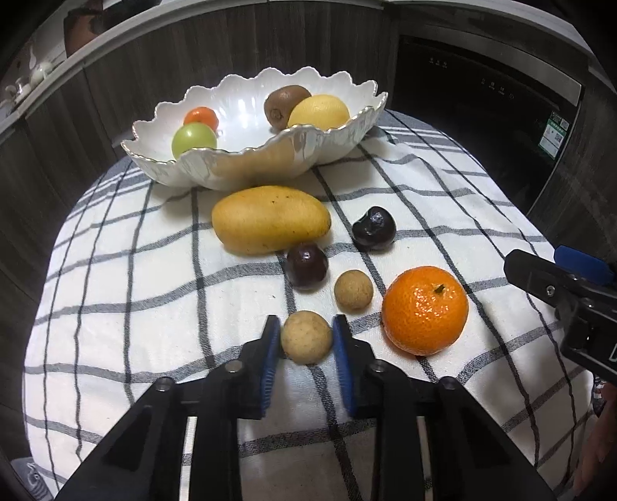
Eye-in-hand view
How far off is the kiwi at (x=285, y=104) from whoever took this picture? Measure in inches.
8.4 inches

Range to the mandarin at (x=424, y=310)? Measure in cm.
9.7 centimetres

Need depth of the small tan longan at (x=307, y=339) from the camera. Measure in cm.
10.4 centimetres

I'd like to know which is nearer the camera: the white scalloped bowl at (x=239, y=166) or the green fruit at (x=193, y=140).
the white scalloped bowl

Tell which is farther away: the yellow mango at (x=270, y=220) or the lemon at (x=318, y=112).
the lemon

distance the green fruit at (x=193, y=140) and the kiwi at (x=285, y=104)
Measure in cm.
10.4 centimetres

